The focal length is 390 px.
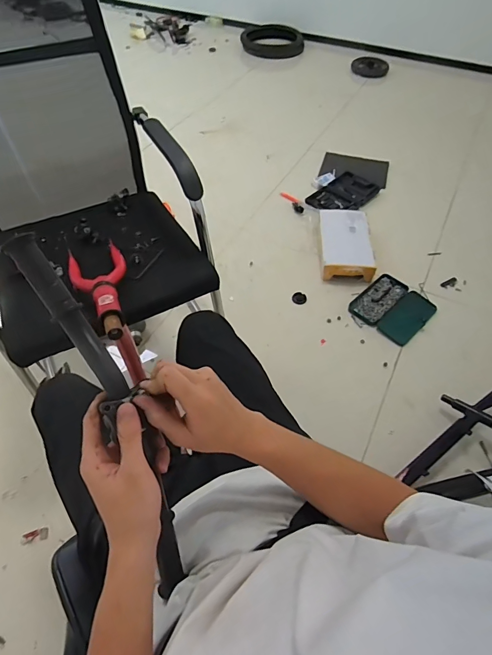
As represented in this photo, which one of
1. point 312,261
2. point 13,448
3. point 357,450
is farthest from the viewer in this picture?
point 312,261

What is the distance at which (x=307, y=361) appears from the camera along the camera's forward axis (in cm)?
133.6

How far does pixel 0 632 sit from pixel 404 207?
1919 mm

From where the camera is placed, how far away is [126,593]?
1.080 ft

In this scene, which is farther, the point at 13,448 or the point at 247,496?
the point at 13,448

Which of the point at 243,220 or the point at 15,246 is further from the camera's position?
the point at 243,220

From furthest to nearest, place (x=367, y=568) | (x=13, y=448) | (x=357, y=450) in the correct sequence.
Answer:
(x=357, y=450), (x=13, y=448), (x=367, y=568)

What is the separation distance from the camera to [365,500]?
0.424 m

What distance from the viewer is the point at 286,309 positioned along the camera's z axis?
56.48 inches

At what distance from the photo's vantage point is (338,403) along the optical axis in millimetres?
1288

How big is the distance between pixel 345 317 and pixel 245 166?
1117 millimetres

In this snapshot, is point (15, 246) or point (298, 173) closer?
point (15, 246)

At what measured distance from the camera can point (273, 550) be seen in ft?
1.254

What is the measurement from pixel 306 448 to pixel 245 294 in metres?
1.082

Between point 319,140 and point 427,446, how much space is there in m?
1.757

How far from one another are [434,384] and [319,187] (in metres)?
1.127

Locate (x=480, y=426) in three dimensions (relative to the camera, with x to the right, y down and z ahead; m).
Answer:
(0.682, 0.288, 1.130)

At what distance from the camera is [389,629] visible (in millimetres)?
254

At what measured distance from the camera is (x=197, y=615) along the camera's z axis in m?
0.352

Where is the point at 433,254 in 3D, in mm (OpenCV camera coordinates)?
(768, -298, 1597)

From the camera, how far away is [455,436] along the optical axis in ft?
3.743

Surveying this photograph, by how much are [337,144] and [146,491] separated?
7.246 feet

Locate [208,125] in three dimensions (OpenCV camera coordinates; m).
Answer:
(-0.216, -1.153, 2.219)
